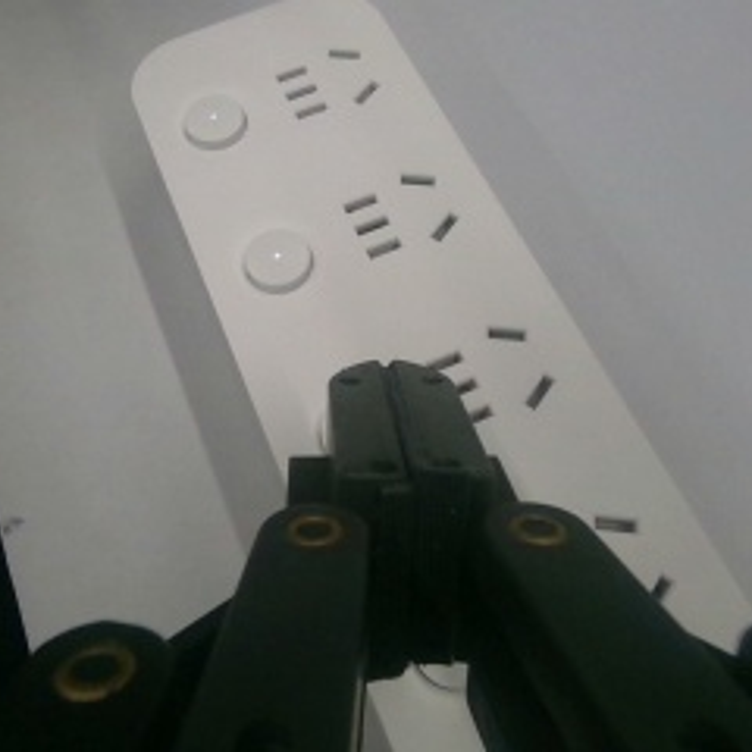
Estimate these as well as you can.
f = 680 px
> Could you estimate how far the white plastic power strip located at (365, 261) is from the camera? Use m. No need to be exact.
0.15
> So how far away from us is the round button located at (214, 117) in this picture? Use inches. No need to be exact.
6
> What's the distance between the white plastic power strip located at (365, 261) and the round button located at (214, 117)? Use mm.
53
